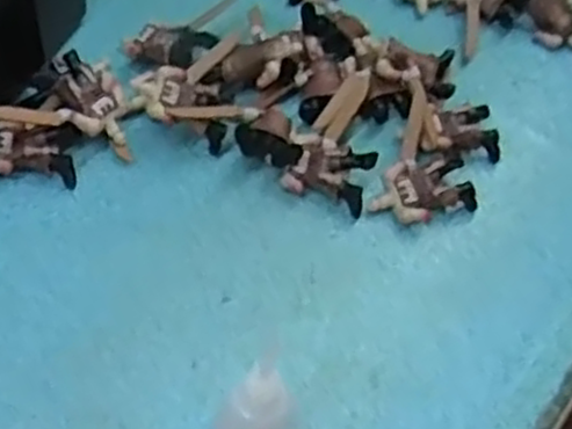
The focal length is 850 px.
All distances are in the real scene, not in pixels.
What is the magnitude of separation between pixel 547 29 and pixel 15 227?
1.209ft

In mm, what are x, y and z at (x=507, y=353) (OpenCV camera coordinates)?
(113, 71, 438)

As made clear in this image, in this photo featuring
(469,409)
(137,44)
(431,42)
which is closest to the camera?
(469,409)

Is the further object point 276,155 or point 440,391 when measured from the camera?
point 276,155

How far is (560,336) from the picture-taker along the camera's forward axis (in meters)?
0.448

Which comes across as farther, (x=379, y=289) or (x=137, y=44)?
(x=137, y=44)

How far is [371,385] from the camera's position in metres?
0.418

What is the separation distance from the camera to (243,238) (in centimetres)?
46.2

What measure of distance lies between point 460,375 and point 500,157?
0.149 meters

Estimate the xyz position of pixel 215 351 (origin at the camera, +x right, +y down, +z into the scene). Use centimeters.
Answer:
(-3.5, 6.8, 41.7)

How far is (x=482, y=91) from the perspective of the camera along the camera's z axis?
546mm

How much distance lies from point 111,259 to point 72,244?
2.3cm

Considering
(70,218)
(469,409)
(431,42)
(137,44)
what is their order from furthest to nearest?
(431,42), (137,44), (70,218), (469,409)

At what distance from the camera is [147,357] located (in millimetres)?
412

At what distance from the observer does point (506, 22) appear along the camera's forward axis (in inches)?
22.67

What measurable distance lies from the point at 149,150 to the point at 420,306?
177 mm

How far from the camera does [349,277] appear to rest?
45.4cm

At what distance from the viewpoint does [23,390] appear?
39.5 centimetres

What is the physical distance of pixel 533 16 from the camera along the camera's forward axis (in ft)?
1.893

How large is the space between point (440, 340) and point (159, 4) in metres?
0.283

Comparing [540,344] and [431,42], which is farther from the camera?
[431,42]

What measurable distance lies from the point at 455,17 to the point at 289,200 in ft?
0.634

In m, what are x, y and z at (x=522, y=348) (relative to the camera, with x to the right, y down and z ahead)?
(0.122, 0.069, 0.441)
